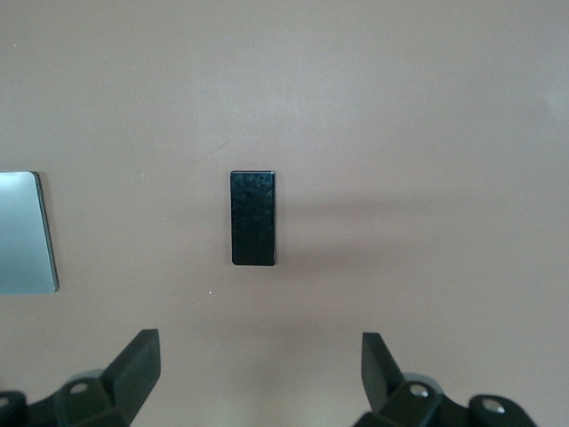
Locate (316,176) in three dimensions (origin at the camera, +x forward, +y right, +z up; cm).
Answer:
(55.5, 4.7, 6.2)

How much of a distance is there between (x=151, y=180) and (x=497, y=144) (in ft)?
1.824

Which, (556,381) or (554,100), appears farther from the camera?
(556,381)

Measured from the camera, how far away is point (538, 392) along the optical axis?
0.623 meters

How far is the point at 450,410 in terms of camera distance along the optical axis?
10.2 cm

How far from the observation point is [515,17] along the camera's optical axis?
1.640 feet

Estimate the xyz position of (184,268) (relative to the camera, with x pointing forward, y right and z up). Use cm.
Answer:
(59.2, -17.6, -9.2)

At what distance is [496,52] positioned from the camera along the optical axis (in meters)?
0.510

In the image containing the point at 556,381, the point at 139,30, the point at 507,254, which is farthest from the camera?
the point at 556,381

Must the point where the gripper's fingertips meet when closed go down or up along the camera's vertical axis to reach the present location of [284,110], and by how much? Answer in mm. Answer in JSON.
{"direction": "up", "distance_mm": 222}

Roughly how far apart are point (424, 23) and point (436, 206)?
0.913 feet

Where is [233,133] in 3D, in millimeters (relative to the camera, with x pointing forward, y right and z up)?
(544, -84, 128)

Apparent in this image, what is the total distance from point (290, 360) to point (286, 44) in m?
0.532

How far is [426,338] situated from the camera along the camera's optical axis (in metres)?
0.607

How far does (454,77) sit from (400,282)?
1.104ft

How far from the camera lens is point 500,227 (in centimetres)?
56.3

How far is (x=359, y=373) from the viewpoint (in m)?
0.624

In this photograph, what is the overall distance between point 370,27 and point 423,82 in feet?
0.377

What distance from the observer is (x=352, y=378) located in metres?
0.627

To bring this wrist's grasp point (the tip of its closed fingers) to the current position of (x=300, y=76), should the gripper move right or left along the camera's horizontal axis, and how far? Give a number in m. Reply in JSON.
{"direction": "right", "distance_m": 0.032}

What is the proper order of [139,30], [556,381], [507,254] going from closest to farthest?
[139,30] → [507,254] → [556,381]

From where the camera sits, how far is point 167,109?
53.9 cm

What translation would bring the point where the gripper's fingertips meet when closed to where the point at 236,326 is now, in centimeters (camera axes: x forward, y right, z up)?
(44.7, -7.9, -13.8)

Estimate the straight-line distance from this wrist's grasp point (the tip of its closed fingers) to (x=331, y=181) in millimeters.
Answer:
416

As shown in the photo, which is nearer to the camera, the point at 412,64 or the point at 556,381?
the point at 412,64

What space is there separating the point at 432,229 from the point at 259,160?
306 mm

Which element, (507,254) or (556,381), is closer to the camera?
(507,254)
